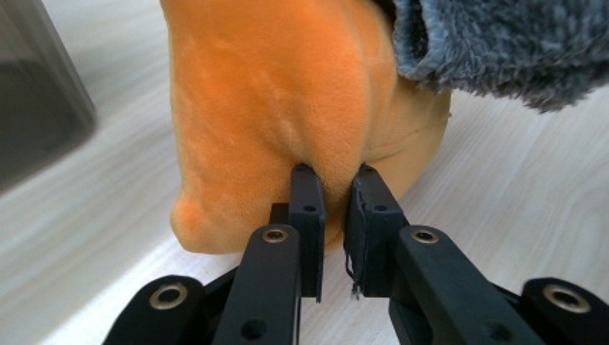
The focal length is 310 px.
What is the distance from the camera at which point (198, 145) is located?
0.097 m

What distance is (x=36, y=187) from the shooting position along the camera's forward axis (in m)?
0.177

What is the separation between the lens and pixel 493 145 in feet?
0.714

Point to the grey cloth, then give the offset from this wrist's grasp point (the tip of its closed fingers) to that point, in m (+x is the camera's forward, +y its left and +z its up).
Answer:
(503, 42), offset (-0.024, -0.048, 0.045)

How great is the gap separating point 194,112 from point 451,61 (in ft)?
0.253

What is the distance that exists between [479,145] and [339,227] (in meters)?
0.164

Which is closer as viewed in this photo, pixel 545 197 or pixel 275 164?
pixel 275 164

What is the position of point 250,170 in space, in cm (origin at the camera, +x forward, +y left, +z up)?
(9.7, 1.7, 0.1)

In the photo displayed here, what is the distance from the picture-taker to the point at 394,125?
0.104 m

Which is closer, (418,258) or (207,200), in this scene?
(418,258)

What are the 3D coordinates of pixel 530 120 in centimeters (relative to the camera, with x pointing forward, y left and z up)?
(23.6, -17.2, 4.0)

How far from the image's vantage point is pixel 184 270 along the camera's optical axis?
6.11 inches

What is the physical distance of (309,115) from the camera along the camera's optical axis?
85 mm

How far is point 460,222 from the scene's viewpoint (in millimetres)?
180

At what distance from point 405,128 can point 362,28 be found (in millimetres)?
37

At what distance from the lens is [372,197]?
0.082 meters

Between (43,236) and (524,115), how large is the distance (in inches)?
12.79

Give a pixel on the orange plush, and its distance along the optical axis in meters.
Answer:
[273,94], 0.087 meters

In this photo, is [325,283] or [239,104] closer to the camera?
[239,104]
